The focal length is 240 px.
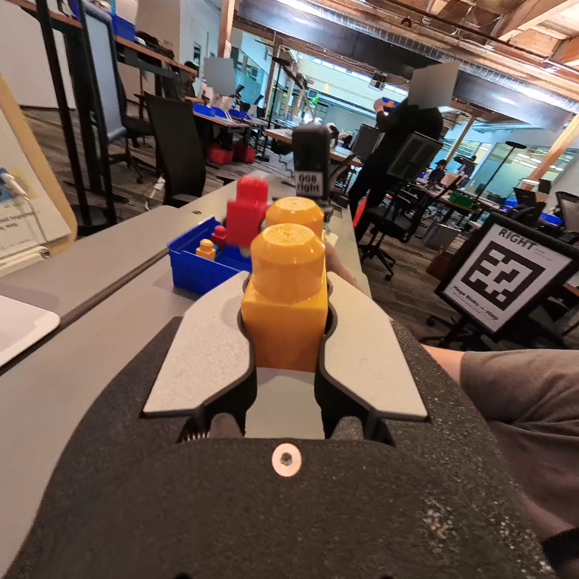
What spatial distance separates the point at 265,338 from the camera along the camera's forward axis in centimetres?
9.6

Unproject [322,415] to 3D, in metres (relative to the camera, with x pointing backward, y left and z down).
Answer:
(-0.388, -0.053, 0.201)

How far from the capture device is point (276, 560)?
0.124 feet

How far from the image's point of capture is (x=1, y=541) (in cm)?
21.2

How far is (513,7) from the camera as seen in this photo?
12.540ft

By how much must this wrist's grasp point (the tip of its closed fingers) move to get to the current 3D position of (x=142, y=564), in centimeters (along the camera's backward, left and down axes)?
(10.7, 2.2, 5.0)

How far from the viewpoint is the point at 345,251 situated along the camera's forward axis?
3.564 ft

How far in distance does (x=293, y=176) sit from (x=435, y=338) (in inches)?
166.66

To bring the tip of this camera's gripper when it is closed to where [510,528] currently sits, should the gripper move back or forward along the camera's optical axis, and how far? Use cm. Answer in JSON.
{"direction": "back", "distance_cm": 10.0}

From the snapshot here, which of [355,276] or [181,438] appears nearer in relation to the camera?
[181,438]

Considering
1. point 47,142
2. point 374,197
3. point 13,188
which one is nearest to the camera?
point 13,188

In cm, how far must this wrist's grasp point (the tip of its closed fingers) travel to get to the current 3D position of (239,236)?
9.4

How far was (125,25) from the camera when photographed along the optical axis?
1653 mm

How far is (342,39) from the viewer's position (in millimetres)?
4702

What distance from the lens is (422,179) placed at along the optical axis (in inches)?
195.53

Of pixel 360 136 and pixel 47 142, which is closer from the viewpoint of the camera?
pixel 360 136

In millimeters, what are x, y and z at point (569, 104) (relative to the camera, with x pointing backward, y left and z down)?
(-4310, -4962, -3277)

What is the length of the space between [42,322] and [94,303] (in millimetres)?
74

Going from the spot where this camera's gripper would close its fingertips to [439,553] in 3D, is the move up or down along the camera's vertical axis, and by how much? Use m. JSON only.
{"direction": "down", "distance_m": 0.050}

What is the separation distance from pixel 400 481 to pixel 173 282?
562 mm

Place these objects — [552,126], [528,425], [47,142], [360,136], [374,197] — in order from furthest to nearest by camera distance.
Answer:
[552,126], [47,142], [360,136], [374,197], [528,425]

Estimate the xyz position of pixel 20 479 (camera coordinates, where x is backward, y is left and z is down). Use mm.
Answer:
(-243, 269, 191)

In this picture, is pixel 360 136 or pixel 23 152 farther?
pixel 360 136

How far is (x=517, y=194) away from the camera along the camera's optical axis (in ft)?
7.826

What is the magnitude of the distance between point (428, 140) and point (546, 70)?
489.6 centimetres

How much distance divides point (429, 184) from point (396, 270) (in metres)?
2.717

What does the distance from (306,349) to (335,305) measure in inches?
0.86
